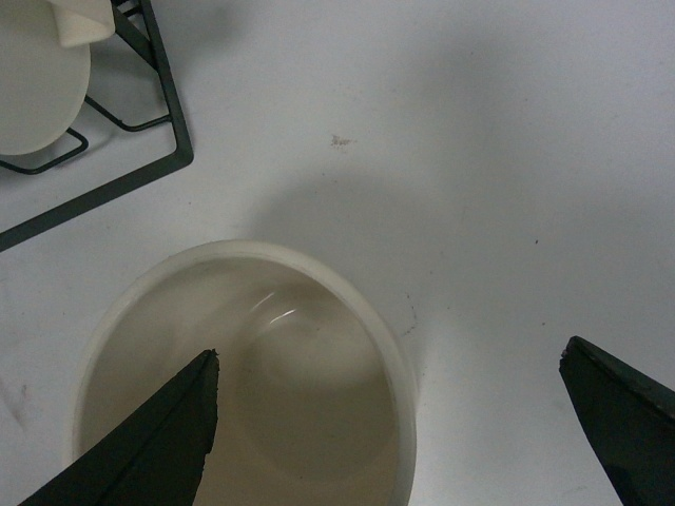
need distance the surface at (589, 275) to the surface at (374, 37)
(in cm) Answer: Somewhere around 15.3 centimetres.
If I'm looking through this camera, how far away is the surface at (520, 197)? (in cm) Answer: Close to 18.3 centimetres.
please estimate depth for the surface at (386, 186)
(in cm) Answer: 19.7 centimetres from the camera.
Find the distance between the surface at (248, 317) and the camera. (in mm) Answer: The depth is 190 millimetres.
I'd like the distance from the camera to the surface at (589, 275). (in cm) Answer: 17.1 centimetres from the camera.
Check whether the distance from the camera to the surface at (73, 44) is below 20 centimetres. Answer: Yes
